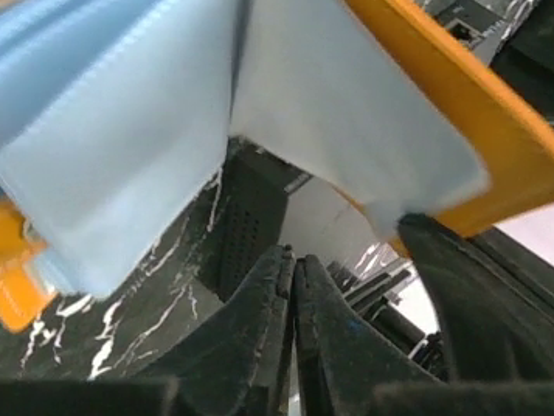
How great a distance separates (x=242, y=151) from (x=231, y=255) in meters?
0.060

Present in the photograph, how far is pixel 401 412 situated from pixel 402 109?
10.7cm

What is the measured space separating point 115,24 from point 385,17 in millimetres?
48

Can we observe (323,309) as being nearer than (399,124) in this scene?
Yes

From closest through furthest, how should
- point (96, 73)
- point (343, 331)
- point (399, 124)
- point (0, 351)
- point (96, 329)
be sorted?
point (343, 331), point (96, 73), point (399, 124), point (0, 351), point (96, 329)

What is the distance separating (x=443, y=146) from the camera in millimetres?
138

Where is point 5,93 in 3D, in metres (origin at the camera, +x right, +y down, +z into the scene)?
(-0.043, -0.018, 0.107)

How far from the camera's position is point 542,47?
0.437 m

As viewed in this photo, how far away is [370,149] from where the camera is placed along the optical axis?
159 millimetres

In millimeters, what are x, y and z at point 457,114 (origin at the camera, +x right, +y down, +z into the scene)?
(34, -18, 125)

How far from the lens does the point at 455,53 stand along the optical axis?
0.113m

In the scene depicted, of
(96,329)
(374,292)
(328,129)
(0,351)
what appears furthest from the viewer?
(374,292)

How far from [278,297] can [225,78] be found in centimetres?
7.0

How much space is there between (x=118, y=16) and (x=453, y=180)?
78mm

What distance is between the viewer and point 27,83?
0.359ft

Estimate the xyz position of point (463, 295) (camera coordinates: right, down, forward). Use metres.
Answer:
(0.048, 0.022, 0.172)

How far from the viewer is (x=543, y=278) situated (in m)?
0.163

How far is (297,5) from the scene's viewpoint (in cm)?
13.2

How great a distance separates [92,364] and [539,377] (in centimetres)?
16.2

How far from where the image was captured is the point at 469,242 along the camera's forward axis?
168 mm

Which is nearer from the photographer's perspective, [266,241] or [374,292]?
[266,241]

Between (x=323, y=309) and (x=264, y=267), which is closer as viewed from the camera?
(x=323, y=309)

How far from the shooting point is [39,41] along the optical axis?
0.107m
